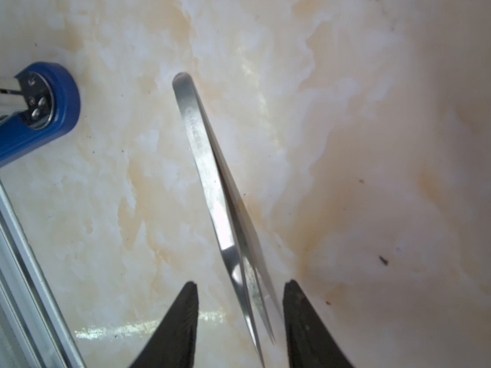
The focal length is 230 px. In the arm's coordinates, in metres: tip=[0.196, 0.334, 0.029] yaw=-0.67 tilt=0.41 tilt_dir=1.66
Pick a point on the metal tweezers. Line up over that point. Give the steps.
Metal tweezers: pixel (230, 217)
Going straight down, the gripper lands at: (247, 265)
Gap right in the picture ≈ -0.009 m
Gap up in the picture ≈ 0.022 m
Picture right, in the arm's axes = (cos(yaw), sin(yaw)) = (cos(-0.67), sin(-0.67)) = (0.784, -0.621)
Picture up, in the arm's axes = (-sin(yaw), cos(yaw)) = (0.621, 0.784)
Move = gap right * picture right + gap up * picture up = -0.009 * (0.784, -0.621) + 0.022 * (0.621, 0.784) = (0.007, 0.023) m
Goal = tip + move = (0.196, 0.334) + (0.007, 0.023) = (0.203, 0.357) m
Length of the move = sqrt(0.007^2 + 0.023^2) = 0.024 m
Lined up already (within 0.02 m)? 0.024 >= 0.02, so no
